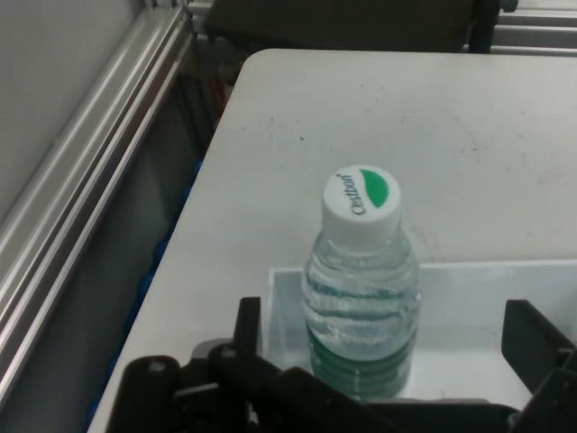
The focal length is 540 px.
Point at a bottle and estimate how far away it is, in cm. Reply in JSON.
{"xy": [362, 287], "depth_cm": 24.4}
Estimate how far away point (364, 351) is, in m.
0.269
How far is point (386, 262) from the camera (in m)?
0.238
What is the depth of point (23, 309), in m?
0.508
